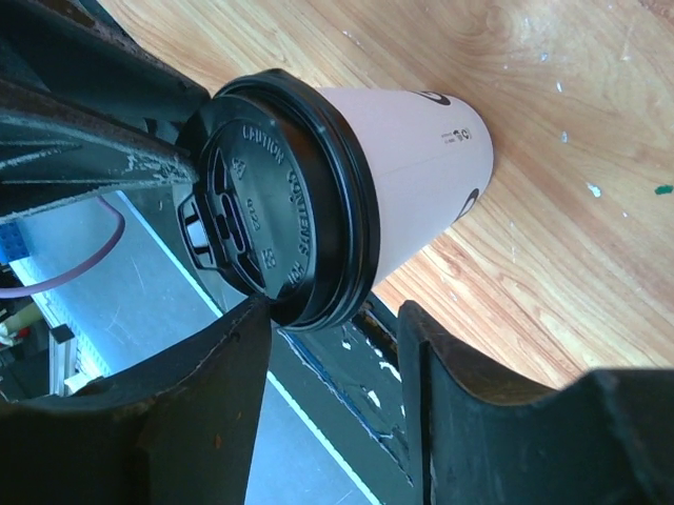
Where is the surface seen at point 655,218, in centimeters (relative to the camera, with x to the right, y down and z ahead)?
(13.1, -1.4, 18.0)

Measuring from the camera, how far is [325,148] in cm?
12.5

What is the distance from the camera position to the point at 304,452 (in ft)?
1.344

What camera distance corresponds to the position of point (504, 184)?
0.215 meters

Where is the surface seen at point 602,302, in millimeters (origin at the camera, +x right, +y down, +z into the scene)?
(123, 23, 204)

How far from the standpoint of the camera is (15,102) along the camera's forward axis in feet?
0.395

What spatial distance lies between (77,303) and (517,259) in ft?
2.157

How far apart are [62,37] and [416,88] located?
0.154 metres

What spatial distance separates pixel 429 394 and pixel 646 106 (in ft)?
0.509

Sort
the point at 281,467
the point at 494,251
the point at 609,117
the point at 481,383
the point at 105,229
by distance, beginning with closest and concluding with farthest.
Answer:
1. the point at 481,383
2. the point at 609,117
3. the point at 494,251
4. the point at 281,467
5. the point at 105,229

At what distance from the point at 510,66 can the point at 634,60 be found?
0.048m

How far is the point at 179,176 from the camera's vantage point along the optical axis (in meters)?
0.154

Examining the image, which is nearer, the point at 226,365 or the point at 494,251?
the point at 226,365

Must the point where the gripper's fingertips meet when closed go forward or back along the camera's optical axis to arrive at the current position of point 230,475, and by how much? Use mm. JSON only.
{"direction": "back", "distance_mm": 48}

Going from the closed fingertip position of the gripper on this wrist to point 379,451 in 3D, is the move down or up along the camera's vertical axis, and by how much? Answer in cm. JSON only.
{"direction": "down", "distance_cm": 13.4}

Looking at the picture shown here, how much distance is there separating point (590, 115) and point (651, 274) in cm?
7.2

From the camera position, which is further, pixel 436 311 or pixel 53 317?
pixel 53 317

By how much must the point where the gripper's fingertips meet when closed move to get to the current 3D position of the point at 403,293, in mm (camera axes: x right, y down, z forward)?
(42, 8, 128)

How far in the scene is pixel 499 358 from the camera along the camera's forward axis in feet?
0.818

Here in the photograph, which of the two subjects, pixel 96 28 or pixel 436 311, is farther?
pixel 436 311

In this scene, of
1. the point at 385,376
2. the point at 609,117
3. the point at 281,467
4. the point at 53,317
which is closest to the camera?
the point at 609,117

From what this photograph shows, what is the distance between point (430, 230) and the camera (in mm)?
166

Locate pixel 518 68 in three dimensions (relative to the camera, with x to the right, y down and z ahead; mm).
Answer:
(80, -80, 194)

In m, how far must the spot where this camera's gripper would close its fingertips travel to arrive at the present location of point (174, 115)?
0.089

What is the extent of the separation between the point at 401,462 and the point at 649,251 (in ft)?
0.743

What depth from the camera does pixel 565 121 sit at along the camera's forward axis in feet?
0.620

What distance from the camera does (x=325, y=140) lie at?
0.124 m
